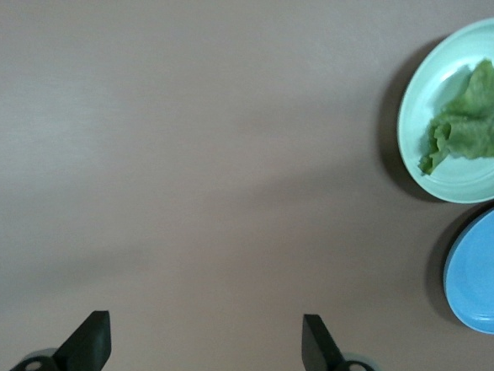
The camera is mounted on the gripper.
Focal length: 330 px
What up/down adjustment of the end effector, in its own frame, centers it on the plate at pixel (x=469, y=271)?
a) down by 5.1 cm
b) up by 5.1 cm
a) down by 5.1 cm
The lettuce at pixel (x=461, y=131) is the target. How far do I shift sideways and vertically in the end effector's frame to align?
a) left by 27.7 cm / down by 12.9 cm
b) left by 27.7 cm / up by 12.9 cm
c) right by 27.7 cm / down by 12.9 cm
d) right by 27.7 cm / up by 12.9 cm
d) right by 27.7 cm / up by 12.9 cm
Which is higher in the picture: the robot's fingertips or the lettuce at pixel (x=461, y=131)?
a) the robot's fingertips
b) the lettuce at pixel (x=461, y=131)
b) the lettuce at pixel (x=461, y=131)
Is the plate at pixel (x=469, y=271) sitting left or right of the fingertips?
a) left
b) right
b) right
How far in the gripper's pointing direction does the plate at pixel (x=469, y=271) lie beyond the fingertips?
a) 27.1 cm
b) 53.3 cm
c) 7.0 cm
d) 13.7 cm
a) 27.1 cm
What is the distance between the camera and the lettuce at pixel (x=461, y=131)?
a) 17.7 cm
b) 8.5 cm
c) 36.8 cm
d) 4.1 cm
c) 36.8 cm
